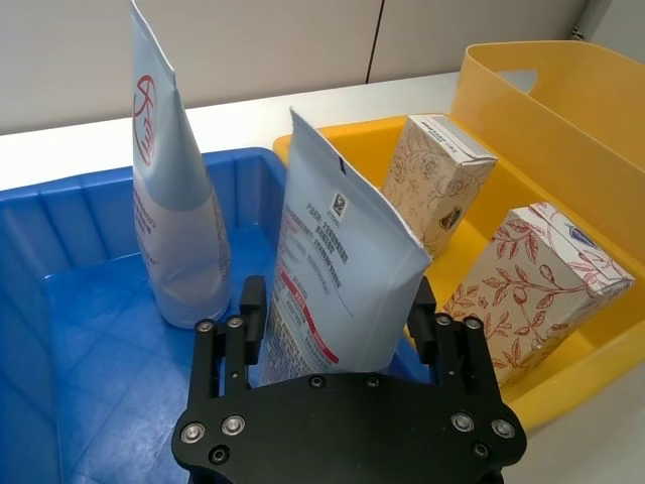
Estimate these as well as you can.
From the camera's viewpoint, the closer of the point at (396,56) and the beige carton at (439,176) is the beige carton at (439,176).
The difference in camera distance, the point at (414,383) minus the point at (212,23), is -0.277 metres.
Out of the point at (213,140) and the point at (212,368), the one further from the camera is the point at (213,140).
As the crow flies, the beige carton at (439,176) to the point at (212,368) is 0.193 metres.
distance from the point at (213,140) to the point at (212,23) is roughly 0.118 metres
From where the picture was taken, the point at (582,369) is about 0.196 metres away.
